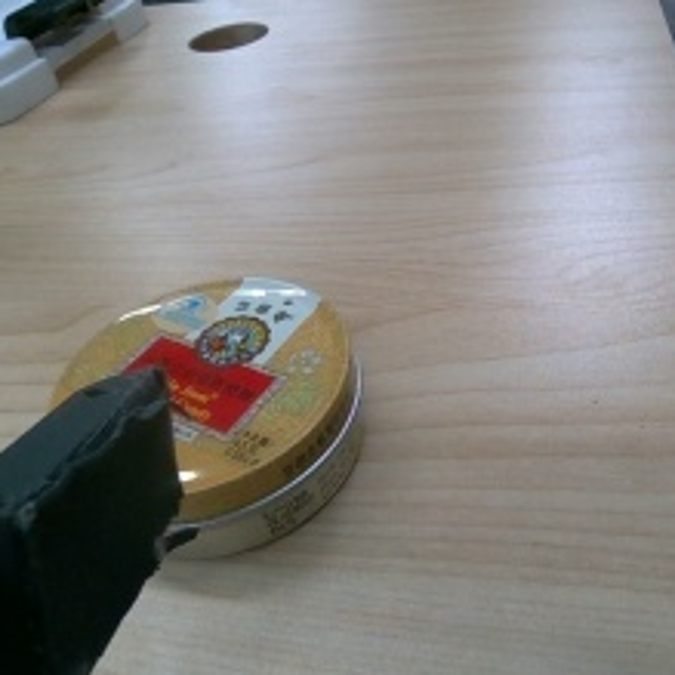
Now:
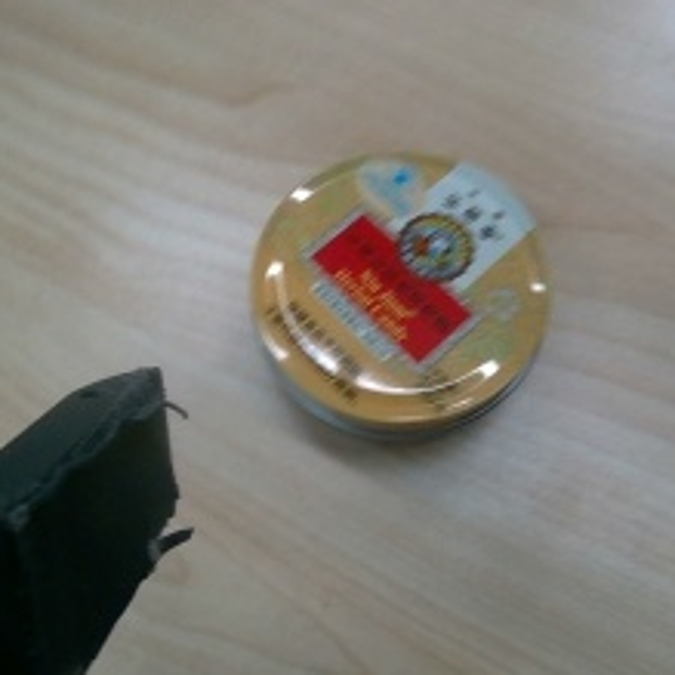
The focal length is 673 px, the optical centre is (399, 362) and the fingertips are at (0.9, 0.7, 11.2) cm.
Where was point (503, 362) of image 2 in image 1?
[315, 404]
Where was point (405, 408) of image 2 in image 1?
[218, 474]
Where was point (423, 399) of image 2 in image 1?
[236, 461]
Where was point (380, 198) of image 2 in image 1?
[176, 322]
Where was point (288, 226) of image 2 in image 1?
[86, 368]
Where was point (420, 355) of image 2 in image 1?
[227, 426]
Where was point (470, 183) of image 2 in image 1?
[257, 289]
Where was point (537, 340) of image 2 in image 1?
[344, 377]
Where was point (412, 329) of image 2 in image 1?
[216, 408]
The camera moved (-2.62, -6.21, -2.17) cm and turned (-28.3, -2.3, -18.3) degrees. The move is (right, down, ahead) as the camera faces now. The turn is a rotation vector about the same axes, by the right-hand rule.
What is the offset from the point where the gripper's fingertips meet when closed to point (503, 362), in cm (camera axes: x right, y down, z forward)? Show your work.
Match in image 1: (315, 404)
Lens distortion: small
Corrected for the turn = (315, 404) rotated by (28.3, 2.3, 18.3) degrees = (382, 30)
Parallax in y = 30 − 362 = -332 px
Pixels from centre = 30 − 362 = -332 px
Depth = (focal length × move down − pixels from centre × move ahead) ÷ parallax = (673 × (-6.21) − (-332) × (-2.17)) ÷ (-332) = (-4179.33 − 720.44) ÷ (-332) = -4899.77 ÷ (-332) = 14.8 cm
Right of the camera = (x − centre x) × depth ÷ focal length = (503 − 399) × 14.8 ÷ 673 = 2.3 cm
Down from the camera = (y − centre y) × depth ÷ focal length = (362 − 362) × 14.8 ÷ 673 = 0.0 cm
From the fingertips = (right, down, depth) − fingertips = (2.3, 0.0, 14.8) − (0.9, 0.7, 11.2) = (1.4, -0.7, 3.6) cm
Would the fingertips close on that exact spot? no
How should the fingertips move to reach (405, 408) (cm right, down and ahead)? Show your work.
Match in image 1: (218, 474)
Lens distortion: small
Corrected for the turn = (218, 474) rotated by (28.3, 2.3, 18.3) degrees = (265, 75)
Parallax in y = 75 − 408 = -333 px
Pixels from centre = 75 − 362 = -287 px
Depth = (focal length × move down − pixels from centre × move ahead) ÷ parallax = (673 × (-6.21) − (-287) × (-2.17)) ÷ (-333) = (-4179.33 − 622.79) ÷ (-333) = -4802.12 ÷ (-333) = 14.4 cm
Right of the camera = (x − centre x) × depth ÷ focal length = (405 − 399) × 14.4 ÷ 673 = 0.1 cm
Down from the camera = (y − centre y) × depth ÷ focal length = (408 − 362) × 14.4 ÷ 673 = 1.0 cm
From the fingertips = (right, down, depth) − fingertips = (0.1, 1.0, 14.4) − (0.9, 0.7, 11.2) = (-0.8, 0.3, 3.2) cm
Would the fingertips close on that exact spot? no
